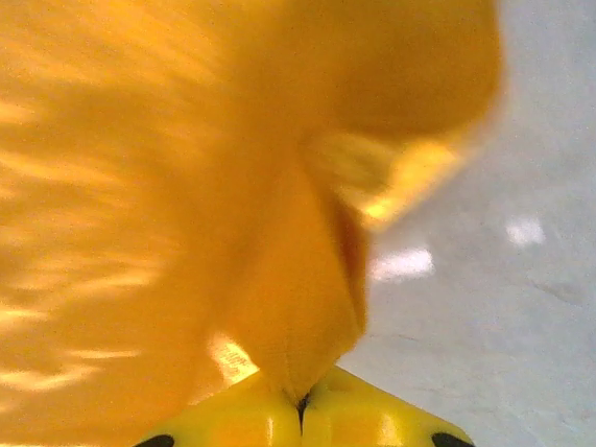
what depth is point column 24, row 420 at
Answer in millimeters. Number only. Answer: 172
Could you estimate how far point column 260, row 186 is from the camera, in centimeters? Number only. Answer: 11.3
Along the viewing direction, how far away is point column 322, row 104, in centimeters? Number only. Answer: 10.1
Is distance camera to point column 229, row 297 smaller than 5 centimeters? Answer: No
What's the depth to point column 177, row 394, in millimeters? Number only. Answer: 152
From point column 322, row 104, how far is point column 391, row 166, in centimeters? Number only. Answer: 2.3
